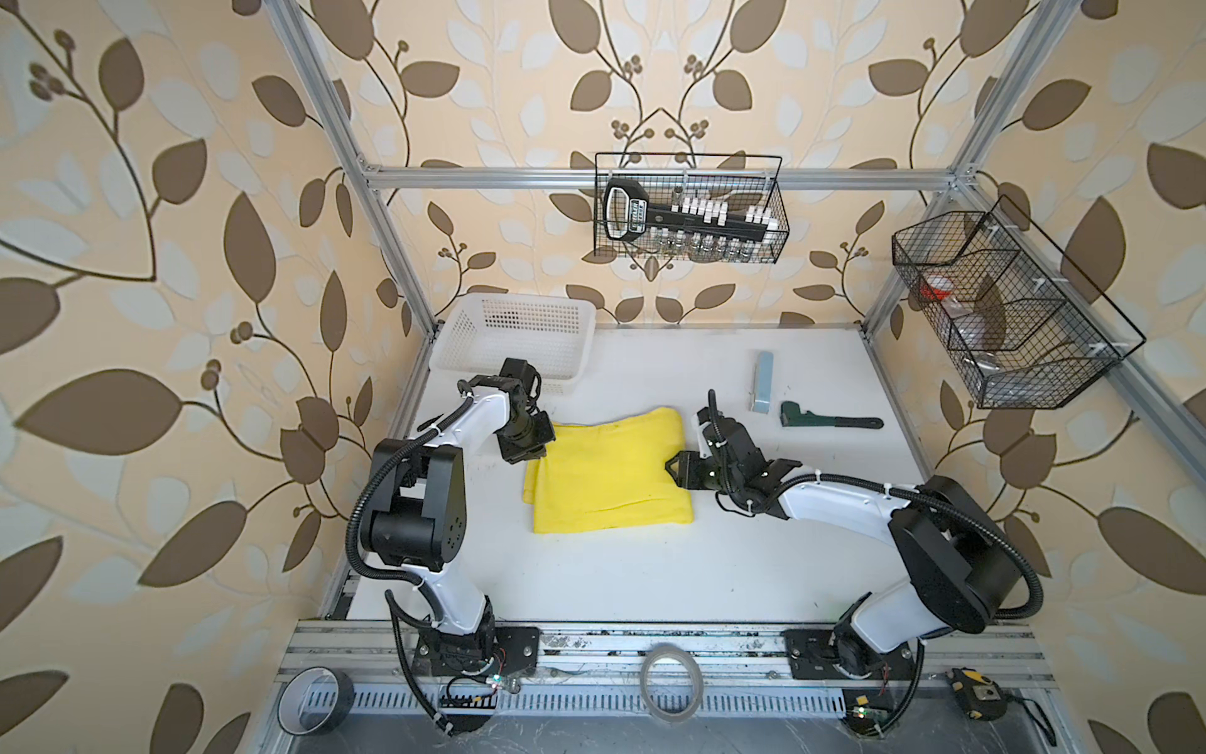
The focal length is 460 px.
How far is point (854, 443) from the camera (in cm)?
101.9
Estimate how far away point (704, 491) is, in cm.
81.0
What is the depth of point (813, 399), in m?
1.067
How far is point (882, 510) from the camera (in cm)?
50.1
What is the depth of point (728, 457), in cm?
70.8
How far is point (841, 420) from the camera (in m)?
1.071
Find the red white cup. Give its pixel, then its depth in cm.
(939, 287), 82.2 cm
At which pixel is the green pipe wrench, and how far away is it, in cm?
(792, 415), 104.5 cm
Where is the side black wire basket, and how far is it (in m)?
(995, 296), 0.813 m
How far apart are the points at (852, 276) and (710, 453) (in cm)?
68.9
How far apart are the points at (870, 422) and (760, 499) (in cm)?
51.4
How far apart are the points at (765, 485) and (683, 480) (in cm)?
17.7
